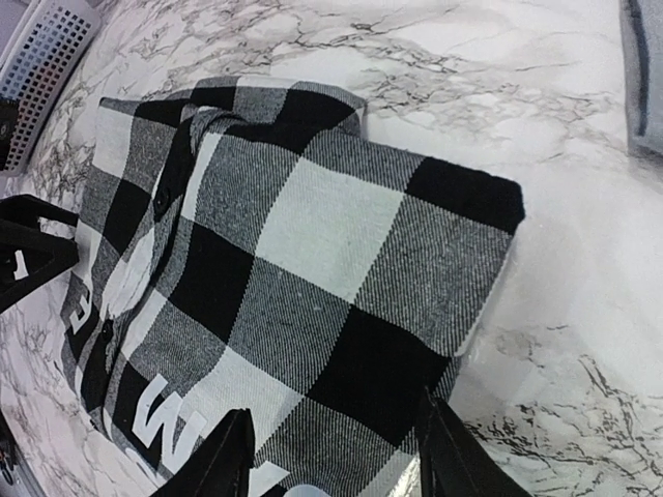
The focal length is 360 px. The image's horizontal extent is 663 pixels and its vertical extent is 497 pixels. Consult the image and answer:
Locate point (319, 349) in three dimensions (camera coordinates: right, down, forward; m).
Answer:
(-0.001, 0.034, 0.114)

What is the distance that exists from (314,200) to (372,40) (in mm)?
110

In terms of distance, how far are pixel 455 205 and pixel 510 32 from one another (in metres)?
0.110

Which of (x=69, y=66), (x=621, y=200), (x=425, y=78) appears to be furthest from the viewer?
(x=69, y=66)

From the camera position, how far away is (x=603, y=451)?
92mm

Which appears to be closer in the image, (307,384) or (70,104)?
(307,384)

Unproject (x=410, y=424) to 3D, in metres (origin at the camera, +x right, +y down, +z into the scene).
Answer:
(0.027, 0.056, 0.100)

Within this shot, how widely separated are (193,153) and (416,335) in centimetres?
11.9

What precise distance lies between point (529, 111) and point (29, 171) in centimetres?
59.8

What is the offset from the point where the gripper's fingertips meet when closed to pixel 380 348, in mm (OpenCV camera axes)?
(17, -20, 13)

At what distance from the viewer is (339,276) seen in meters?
0.114

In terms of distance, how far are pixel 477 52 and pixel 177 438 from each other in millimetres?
215

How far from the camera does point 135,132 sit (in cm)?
17.9

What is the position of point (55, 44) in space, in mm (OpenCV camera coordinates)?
(-357, -269, 329)

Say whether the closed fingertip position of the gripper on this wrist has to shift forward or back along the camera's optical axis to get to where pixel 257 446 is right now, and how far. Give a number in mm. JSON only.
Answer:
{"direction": "forward", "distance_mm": 19}

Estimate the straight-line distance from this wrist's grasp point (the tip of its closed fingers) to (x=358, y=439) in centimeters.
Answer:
1.9

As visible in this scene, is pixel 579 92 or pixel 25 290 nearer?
pixel 579 92

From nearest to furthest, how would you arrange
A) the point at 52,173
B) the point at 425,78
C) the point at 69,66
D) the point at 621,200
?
the point at 621,200 → the point at 425,78 → the point at 52,173 → the point at 69,66

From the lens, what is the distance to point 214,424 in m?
0.119

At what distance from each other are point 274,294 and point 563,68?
0.158 metres

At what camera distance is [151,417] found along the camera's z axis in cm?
12.9

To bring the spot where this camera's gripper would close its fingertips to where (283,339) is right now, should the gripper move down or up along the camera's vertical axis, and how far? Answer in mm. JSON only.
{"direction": "up", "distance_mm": 20}

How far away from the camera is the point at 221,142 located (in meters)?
0.139

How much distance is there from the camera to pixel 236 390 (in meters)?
0.122

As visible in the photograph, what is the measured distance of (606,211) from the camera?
0.355 ft

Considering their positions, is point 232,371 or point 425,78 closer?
point 232,371

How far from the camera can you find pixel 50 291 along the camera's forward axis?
29.5 centimetres
